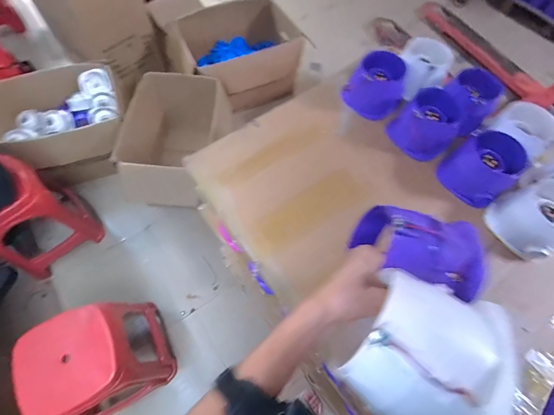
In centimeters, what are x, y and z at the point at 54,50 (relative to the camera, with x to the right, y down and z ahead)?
(-144.3, -102.0, 190.7)

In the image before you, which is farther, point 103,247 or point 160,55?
point 160,55

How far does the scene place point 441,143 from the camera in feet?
2.080

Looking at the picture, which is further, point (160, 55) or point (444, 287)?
point (160, 55)

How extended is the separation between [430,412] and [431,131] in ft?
1.843

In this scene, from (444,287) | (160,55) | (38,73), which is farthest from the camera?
(160,55)

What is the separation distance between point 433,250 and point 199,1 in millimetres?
2009

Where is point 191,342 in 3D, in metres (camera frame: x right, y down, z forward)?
(-0.382, 0.602, 1.308)

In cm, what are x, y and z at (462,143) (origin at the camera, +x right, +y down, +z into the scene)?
(38.8, -13.5, 61.4)

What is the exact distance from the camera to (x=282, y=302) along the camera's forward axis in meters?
0.563

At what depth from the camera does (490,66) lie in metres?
1.962

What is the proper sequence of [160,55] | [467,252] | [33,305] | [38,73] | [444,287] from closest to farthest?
[444,287] → [467,252] → [33,305] → [38,73] → [160,55]

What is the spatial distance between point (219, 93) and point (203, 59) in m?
0.562

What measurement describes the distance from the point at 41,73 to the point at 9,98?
0.191 meters

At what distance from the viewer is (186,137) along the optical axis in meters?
1.660

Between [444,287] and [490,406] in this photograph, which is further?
[444,287]

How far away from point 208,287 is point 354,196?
3.287 feet

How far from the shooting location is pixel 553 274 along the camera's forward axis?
57.7 cm

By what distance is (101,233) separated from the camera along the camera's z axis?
1.415 m

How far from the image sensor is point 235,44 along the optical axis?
1.769 m

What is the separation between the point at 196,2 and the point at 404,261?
1983mm

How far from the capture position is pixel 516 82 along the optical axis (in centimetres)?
180.0

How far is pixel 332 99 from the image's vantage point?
76.8cm
